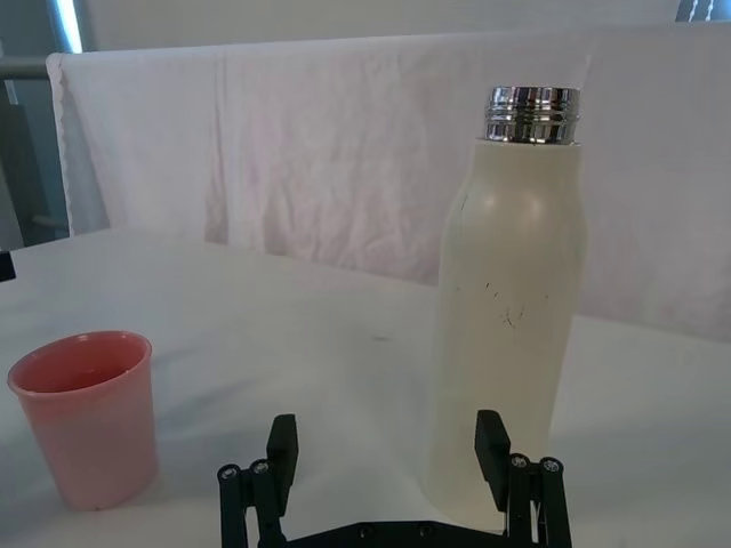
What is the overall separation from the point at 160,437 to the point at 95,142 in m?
0.800

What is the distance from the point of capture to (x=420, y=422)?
33.0 cm

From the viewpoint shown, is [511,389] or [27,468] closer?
[511,389]

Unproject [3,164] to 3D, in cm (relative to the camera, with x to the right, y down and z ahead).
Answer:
(-88.7, -28.2, 108.2)

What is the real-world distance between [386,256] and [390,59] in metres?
0.268

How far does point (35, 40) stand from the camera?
1.195 m

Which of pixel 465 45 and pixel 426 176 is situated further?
pixel 426 176

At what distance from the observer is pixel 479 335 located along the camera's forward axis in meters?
0.197

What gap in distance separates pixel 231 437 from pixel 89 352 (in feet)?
0.350

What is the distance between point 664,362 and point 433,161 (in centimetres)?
35.2

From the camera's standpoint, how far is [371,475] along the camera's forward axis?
0.281 meters

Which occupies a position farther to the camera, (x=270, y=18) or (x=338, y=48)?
(x=270, y=18)

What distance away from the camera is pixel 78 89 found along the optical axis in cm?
86.3

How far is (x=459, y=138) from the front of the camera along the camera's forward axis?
57.3 cm

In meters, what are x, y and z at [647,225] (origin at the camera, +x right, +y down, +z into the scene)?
(0.316, -0.063, 0.509)

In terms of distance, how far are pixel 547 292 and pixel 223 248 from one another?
63.9 centimetres

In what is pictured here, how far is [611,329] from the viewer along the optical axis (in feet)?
1.582

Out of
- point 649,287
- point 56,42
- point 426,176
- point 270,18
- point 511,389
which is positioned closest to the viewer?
point 511,389

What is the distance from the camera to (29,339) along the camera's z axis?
43.4 centimetres

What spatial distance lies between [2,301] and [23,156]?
80.0 cm

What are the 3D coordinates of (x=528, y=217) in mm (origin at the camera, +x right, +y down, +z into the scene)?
(62, -25, 176)

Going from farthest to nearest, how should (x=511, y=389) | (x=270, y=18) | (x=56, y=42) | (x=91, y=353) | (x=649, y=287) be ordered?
(x=56, y=42) → (x=270, y=18) → (x=649, y=287) → (x=91, y=353) → (x=511, y=389)

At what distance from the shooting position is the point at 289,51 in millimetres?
646
